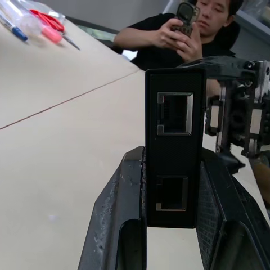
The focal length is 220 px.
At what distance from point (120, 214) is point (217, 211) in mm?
27

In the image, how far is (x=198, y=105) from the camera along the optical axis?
0.261 ft

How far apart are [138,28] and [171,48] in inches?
8.84

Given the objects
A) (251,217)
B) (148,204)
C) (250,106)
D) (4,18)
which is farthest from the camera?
(4,18)

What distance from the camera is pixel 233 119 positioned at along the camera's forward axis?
0.173 meters

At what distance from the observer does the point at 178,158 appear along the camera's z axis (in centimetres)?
8.1

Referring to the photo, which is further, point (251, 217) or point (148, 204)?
point (148, 204)

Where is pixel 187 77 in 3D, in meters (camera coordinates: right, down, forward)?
(0.019, -0.021, 0.080)

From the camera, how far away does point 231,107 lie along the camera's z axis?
17.1cm

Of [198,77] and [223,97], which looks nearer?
[198,77]

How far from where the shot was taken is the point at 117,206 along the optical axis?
0.063 metres

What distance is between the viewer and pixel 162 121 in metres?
0.081

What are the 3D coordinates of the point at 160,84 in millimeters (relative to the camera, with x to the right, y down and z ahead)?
(9, -19, 80)

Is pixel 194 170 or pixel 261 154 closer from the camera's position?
pixel 194 170

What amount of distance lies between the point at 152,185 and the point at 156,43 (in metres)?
0.842

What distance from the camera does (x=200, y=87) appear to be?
0.261 feet

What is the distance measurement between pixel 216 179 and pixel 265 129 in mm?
116

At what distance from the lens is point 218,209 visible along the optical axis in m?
0.061

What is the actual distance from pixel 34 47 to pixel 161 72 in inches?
16.70

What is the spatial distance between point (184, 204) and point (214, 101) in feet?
0.391

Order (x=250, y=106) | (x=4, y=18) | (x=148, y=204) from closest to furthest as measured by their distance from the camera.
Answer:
(x=148, y=204) → (x=250, y=106) → (x=4, y=18)

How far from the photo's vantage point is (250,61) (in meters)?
0.158

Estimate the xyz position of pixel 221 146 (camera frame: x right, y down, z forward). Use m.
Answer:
(0.070, 0.009, 0.177)
